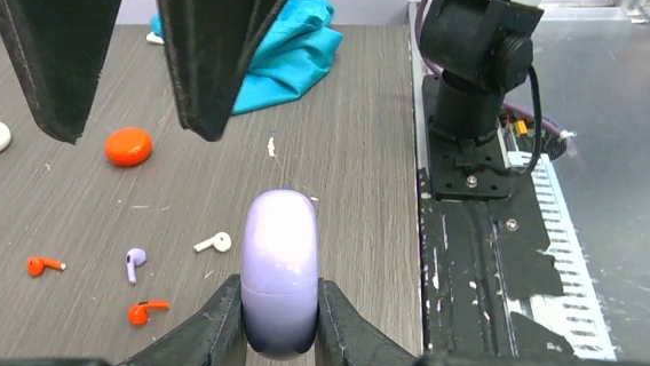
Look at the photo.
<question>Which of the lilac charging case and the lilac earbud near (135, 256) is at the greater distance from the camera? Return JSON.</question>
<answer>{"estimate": "lilac earbud"}</answer>
